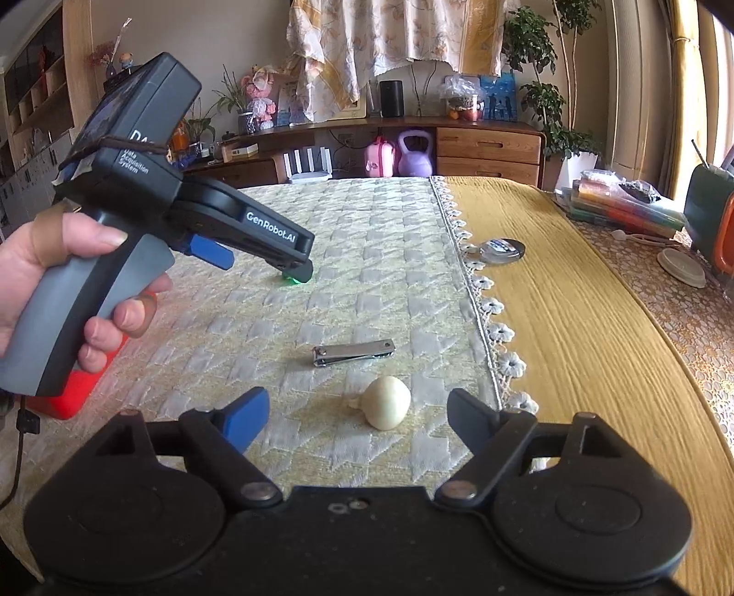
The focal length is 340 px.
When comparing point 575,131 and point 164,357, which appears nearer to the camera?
point 164,357

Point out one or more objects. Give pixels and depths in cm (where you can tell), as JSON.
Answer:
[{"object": "yellow cloth", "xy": [574, 321], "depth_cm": 24.7}, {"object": "metal nail clipper", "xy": [353, 352], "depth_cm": 23.5}, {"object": "dark green container", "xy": [709, 202]}]

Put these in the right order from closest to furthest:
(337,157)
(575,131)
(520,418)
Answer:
(520,418)
(575,131)
(337,157)

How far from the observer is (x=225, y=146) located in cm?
165.9

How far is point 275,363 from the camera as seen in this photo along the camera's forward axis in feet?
0.79

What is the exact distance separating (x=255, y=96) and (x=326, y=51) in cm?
51.1

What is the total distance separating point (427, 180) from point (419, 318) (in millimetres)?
392

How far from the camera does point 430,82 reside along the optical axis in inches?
59.69

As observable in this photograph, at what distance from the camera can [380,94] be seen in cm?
154.4

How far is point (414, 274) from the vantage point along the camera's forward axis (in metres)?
0.32

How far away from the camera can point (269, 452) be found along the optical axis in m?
0.18

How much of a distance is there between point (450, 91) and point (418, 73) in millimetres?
312

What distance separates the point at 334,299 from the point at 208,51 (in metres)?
2.28

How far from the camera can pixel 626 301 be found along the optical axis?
0.26 m

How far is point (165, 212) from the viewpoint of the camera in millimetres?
145

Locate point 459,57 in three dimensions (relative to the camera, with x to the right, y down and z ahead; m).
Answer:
(0.492, -1.266, 1.297)

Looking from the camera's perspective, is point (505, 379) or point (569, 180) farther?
point (569, 180)

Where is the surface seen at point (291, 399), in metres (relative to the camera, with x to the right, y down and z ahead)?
(-0.045, 0.056, 0.213)
